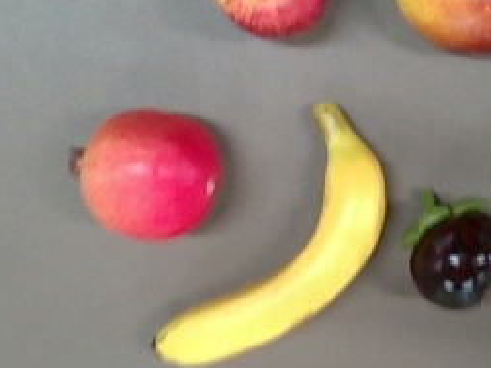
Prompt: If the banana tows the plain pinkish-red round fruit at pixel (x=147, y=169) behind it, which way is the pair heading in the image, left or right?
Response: Right.

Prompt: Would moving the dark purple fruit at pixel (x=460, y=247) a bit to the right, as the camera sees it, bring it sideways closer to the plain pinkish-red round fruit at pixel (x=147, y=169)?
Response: No.

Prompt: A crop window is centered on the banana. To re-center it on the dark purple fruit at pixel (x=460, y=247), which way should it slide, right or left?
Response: Right.

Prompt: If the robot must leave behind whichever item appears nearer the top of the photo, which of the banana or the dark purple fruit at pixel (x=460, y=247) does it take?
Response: The banana.

